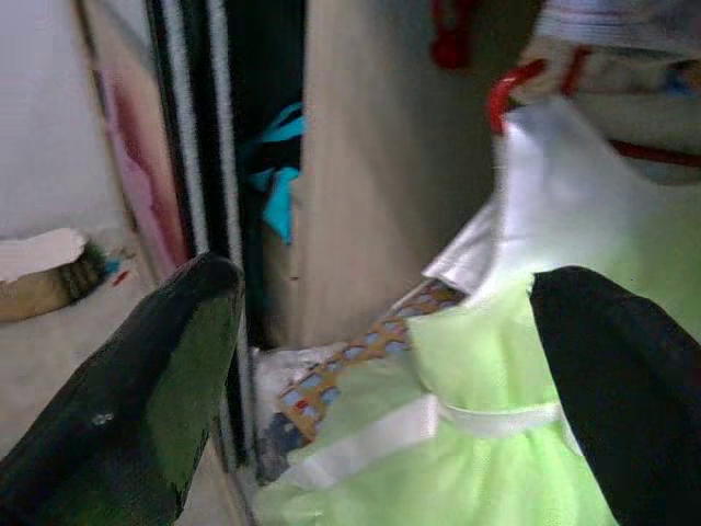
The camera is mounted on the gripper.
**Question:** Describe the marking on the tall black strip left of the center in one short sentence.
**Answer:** It has light grey stripes running lengthwise.

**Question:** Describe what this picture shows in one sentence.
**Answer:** A gripper's two dark fingers frame a cluttered indoor spot with a pale green and white garment on the right, a light-colored panel behind it, and a brush-like object on the left.

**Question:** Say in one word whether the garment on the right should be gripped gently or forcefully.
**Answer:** Gently

**Question:** What's the distance between the point at (506, 230) and the light green dress at (493, 439)? A rough figure will do. Reply in plain English.
**Answer:** The straight-line distance between the point at (506, 230) and the light green dress at (493, 439) is 156 mm.

**Question:** what is distance of the light green dress at (493, 439) to the camera
A rough figure will do. Reply in plain English.
**Answer:** Looking through the camera, the light green dress at (493, 439) is about 311 mm away.

**Question:** Please verify whether the lens is less than 400 mm from the point at (563, 111). Return a boolean.
**Answer:** True

**Question:** What's the extra depth of the point at (152, 21) beyond the point at (636, 445)? A rough figure will do. Reply in plain English.
**Answer:** Compared with the point at (636, 445), the point at (152, 21) is farther from the lens by 294 mm.

